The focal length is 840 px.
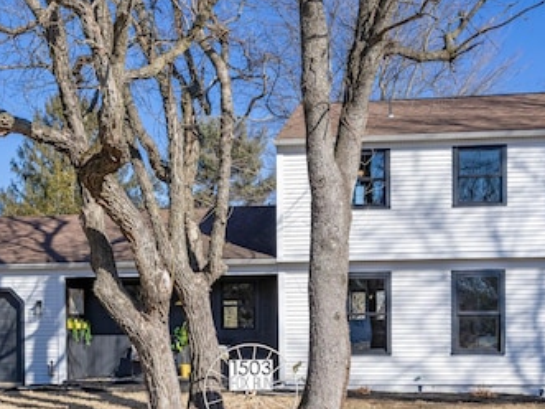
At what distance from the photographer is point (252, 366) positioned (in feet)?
37.3

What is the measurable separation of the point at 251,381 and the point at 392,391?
5170 millimetres

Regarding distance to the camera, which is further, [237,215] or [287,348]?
[237,215]

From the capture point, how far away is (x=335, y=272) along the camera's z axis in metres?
10.5

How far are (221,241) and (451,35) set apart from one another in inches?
168

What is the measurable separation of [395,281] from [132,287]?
19.4 ft

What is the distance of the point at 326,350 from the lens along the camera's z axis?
10.3 m

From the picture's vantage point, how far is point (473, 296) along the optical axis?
51.7 feet

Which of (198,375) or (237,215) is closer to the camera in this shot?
(198,375)

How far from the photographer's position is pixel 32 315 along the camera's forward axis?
17.5 metres

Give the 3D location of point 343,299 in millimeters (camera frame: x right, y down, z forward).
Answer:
(884, 1184, 10488)

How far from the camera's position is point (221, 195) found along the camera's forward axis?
1237 centimetres

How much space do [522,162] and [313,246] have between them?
6.61 metres

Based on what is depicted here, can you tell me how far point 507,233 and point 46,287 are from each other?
368 inches

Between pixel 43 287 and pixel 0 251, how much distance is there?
1.60 meters

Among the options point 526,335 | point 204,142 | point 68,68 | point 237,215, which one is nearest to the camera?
point 68,68

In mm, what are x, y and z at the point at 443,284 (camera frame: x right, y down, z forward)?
(3206, 1498, 15745)

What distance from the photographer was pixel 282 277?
16.2 m

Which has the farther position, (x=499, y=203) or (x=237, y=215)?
(x=237, y=215)

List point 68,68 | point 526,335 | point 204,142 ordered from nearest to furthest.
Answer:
1. point 68,68
2. point 526,335
3. point 204,142

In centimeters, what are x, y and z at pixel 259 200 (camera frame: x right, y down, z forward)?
(-49, -15, 3157)

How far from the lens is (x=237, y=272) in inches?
652

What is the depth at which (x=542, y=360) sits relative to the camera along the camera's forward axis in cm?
1541
